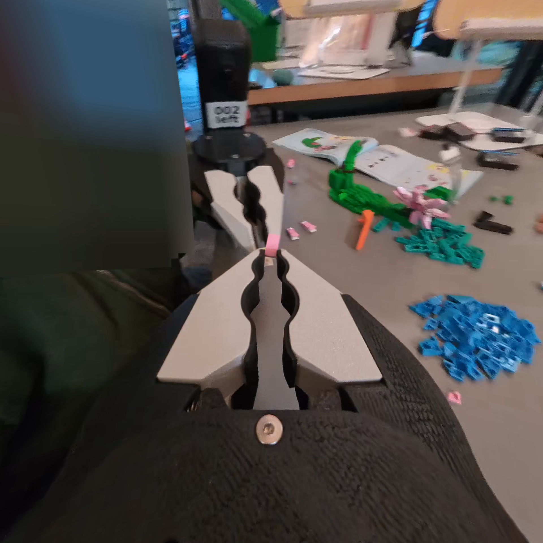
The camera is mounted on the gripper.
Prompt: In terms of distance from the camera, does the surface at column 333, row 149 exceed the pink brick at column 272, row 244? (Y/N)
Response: Y

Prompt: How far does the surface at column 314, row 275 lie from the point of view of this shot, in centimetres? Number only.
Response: 10.8

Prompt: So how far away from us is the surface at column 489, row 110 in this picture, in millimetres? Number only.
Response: 594

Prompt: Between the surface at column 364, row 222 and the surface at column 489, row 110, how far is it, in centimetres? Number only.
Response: 64.2

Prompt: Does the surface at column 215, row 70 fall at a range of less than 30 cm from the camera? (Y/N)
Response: Y

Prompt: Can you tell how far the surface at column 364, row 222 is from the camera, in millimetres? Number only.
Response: 299

